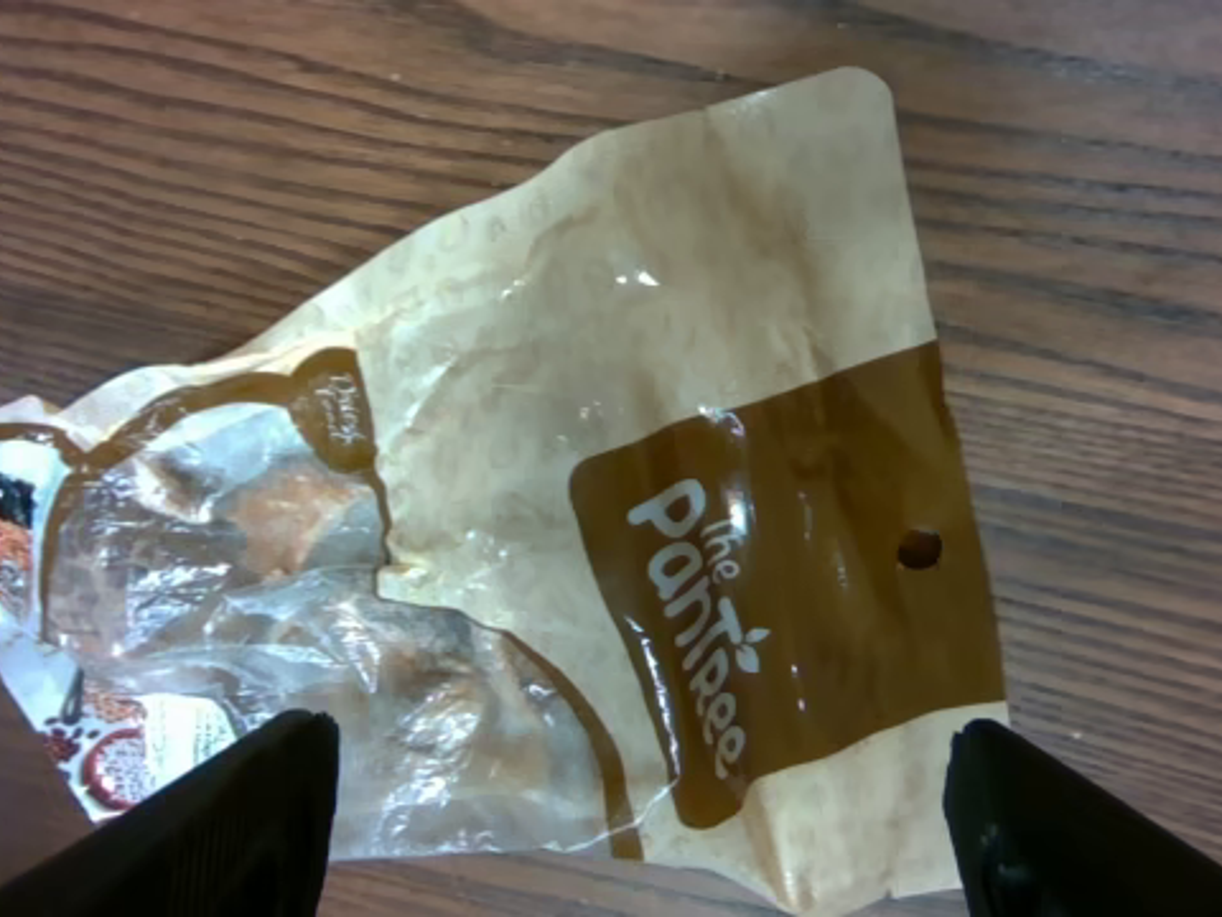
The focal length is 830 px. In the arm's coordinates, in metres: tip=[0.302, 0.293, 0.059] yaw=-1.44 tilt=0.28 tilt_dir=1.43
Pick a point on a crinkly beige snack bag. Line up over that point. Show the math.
Crinkly beige snack bag: pixel (538, 520)
Going straight down, the gripper lands at: (714, 590)
Gap right in the image ≈ -0.027 m
Gap up in the image ≈ 0.011 m
Image right, in the arm's axes = (cos(yaw), sin(yaw)) = (cos(-1.44), sin(-1.44)) = (0.130, -0.991)
Image up, in the arm's axes = (-sin(yaw), cos(yaw)) = (0.991, 0.130)
Move = gap right · image right + gap up · image up = -0.027 · (0.130, -0.991) + 0.011 · (0.991, 0.130) = (0.007, 0.028) m
Target = tip + move = (0.302, 0.293) + (0.007, 0.028) = (0.309, 0.321) m
Length of the move = √(0.007² + 0.028²) = 0.029 m
Already lined up (within 0.02 m)? 0.029 ≥ 0.02, so no
